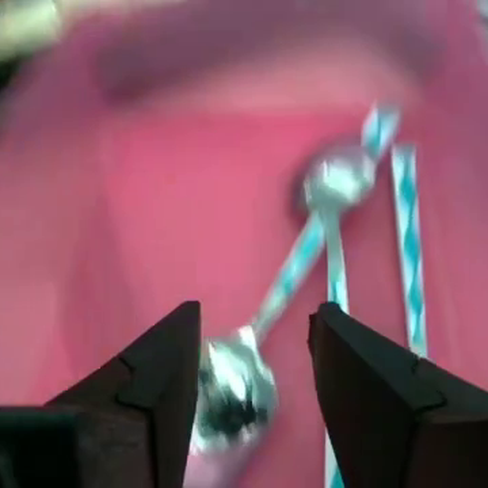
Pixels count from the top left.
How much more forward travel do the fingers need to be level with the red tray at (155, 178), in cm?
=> 14 cm
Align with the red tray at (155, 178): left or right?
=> left
